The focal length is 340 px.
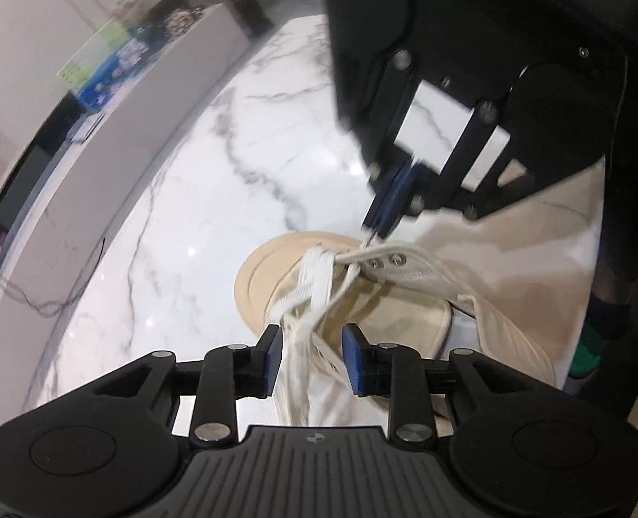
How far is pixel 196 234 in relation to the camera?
38.9 centimetres

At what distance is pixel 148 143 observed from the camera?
1.302m

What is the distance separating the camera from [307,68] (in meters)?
0.461

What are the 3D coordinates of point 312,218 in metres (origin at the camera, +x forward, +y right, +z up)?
(0.330, -0.006, 0.039)

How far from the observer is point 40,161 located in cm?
117.0

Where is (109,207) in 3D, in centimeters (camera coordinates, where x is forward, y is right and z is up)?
(125.4, -88.9, 21.6)

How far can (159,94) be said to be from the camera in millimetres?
1243

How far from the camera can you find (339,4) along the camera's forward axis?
0.343ft

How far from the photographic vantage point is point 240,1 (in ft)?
4.511

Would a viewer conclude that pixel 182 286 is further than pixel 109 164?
No

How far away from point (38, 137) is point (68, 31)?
513 mm

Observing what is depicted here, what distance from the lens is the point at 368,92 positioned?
12.9 cm

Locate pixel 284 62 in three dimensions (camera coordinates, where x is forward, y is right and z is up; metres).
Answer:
(0.498, -0.056, 0.324)

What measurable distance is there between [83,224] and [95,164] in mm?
253

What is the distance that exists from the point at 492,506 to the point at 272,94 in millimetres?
517

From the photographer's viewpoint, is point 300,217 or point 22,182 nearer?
point 300,217

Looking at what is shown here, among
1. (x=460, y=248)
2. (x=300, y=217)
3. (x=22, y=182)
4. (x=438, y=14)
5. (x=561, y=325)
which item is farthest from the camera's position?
(x=22, y=182)

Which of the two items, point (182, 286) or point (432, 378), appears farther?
point (182, 286)

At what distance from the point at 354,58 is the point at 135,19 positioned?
168.1 centimetres

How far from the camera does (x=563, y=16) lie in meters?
0.058

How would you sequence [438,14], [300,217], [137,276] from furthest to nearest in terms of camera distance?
[137,276], [300,217], [438,14]

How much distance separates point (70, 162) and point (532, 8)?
1510 millimetres

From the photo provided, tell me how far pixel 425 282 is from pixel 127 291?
37.6 centimetres
